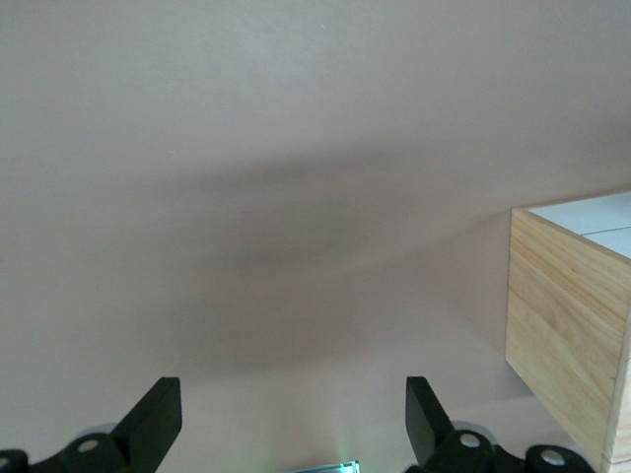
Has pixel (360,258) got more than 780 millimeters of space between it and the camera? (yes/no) no
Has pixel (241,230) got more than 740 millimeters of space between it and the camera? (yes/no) no
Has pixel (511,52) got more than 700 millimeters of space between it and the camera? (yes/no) no
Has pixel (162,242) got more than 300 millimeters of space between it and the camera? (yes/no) yes
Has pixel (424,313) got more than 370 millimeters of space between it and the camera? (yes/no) yes
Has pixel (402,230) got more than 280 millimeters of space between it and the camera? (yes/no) yes
